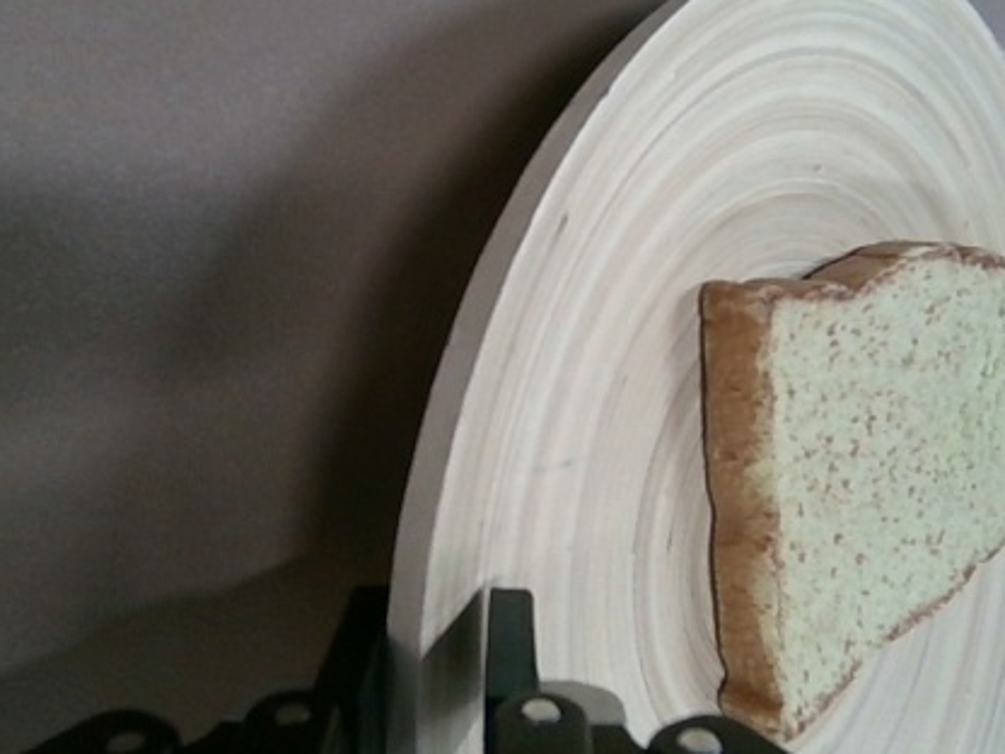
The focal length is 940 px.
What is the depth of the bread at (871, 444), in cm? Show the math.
True span ≈ 10.7 cm
Endpoints: (860, 249), (884, 645)
Span in the image = sqrt((884 - 860)^2 + (645 - 249)^2) = 397 px
Distance = focal length * true span / span in the image = 940 * 10.7 / 397 = 25.3 cm
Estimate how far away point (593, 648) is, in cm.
19.5
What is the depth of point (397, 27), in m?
0.18
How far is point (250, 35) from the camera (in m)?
0.16
